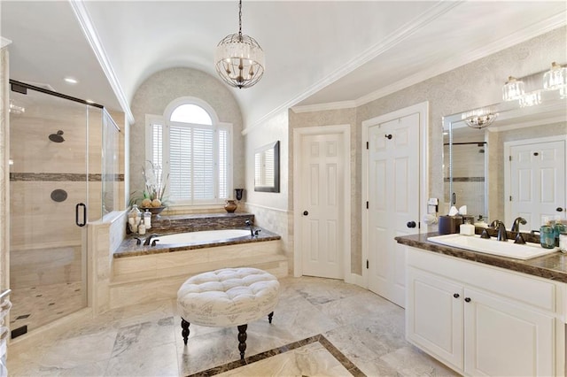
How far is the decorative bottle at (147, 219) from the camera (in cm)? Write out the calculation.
Edges: (147, 208), (147, 230)
True span ≈ 33.3 cm
Span in pixels = 230 - 208 = 22 px
Focal length ≈ 260 px
Depth = focal length × true span / span in pixels = 260 × 33.3 / 22 = 393.5 cm
